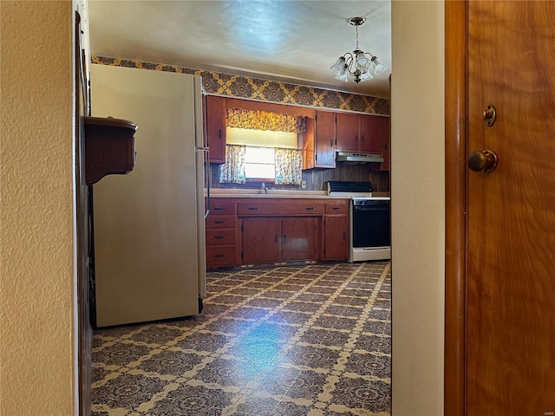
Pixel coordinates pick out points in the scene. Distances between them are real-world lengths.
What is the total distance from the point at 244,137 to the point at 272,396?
12.6 ft

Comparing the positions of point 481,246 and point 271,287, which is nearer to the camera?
point 481,246

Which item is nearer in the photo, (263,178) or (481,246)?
(481,246)

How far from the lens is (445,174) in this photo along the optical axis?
2.84 ft

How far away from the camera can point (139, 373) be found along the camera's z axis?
162 cm

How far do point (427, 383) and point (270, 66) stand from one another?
4.03 meters

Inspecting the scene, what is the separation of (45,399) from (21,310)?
0.49 feet

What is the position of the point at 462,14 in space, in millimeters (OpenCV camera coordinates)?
(420, -440, 812)

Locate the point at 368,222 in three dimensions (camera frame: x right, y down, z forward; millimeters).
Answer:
(1210, 191, 4773)

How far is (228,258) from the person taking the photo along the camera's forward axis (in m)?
4.11

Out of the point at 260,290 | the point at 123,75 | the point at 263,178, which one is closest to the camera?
the point at 123,75

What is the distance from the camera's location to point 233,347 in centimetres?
191

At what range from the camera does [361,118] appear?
17.2 feet

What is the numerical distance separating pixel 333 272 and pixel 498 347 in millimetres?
3384

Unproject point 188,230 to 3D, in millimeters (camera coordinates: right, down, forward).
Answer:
(-605, 150, 2432)

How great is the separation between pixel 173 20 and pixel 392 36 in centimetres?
266

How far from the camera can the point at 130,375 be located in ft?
5.25

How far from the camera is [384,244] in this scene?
4.84 m

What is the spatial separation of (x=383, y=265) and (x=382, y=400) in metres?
3.30

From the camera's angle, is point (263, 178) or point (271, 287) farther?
point (263, 178)

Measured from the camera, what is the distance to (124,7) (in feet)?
9.54

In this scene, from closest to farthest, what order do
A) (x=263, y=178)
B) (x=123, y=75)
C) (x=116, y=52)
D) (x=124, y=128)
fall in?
1. (x=124, y=128)
2. (x=123, y=75)
3. (x=116, y=52)
4. (x=263, y=178)

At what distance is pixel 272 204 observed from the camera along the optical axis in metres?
4.33
